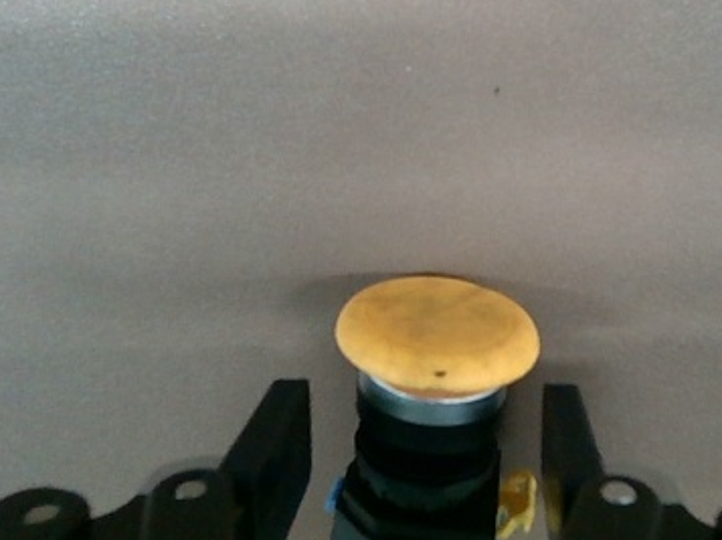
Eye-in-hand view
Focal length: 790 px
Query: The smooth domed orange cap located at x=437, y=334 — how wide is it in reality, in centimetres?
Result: About 4 centimetres.
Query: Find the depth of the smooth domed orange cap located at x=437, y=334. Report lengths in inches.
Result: Somewhere near 6 inches.
